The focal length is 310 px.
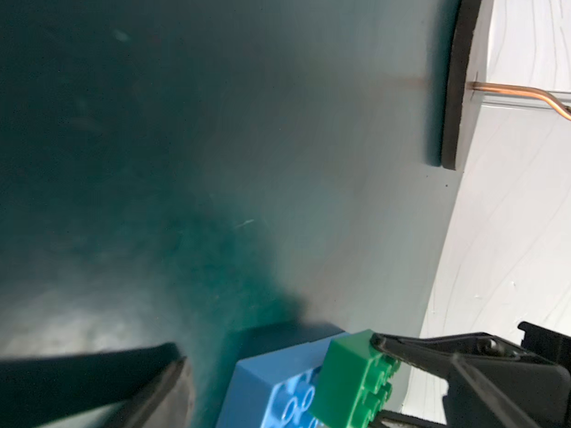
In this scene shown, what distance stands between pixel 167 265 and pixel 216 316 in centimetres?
2.8

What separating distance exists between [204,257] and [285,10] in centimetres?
7.3

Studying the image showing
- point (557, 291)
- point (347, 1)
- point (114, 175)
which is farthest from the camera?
point (557, 291)

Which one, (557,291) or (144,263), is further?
(557,291)

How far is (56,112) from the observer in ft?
0.188

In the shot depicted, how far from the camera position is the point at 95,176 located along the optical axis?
2.55 inches

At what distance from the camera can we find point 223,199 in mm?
93

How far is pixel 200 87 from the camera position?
0.078 meters

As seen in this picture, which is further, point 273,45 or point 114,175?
point 273,45

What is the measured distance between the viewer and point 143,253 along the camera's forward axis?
0.077 m

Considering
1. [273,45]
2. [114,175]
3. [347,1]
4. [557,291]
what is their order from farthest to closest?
1. [557,291]
2. [347,1]
3. [273,45]
4. [114,175]

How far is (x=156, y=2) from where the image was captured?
65mm

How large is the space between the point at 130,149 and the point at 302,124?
2.47 inches

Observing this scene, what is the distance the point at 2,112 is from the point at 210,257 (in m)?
0.054

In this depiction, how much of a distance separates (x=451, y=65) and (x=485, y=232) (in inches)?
20.22

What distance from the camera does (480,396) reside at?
71mm

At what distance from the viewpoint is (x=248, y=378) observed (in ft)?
0.381

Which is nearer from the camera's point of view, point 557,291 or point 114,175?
point 114,175

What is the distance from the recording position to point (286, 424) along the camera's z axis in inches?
5.04

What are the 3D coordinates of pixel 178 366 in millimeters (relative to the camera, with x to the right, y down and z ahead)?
(-30, 41, 93)

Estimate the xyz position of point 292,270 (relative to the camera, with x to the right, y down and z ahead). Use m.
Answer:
(0.004, 0.023, 0.135)

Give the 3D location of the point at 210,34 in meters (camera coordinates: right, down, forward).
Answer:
(-0.017, -0.040, 0.076)

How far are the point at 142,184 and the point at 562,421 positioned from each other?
0.625 ft
